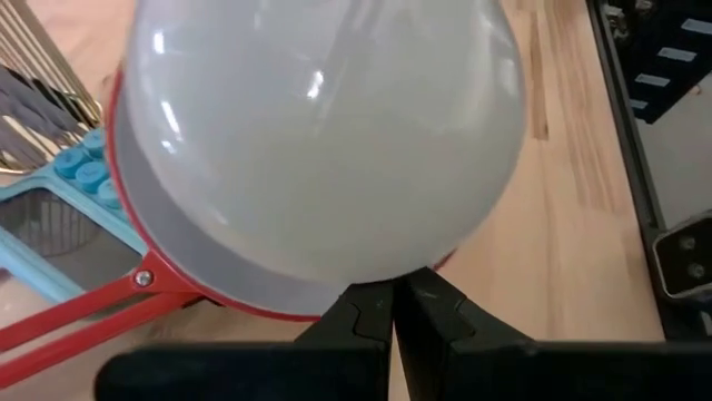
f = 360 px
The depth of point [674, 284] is 21.8 cm.
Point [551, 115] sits 31.9 cm from the camera.
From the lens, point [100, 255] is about 18.9 cm away.
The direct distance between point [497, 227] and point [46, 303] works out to 27.8 cm.
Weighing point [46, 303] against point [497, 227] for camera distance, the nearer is point [46, 303].
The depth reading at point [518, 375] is 3.8 cm.
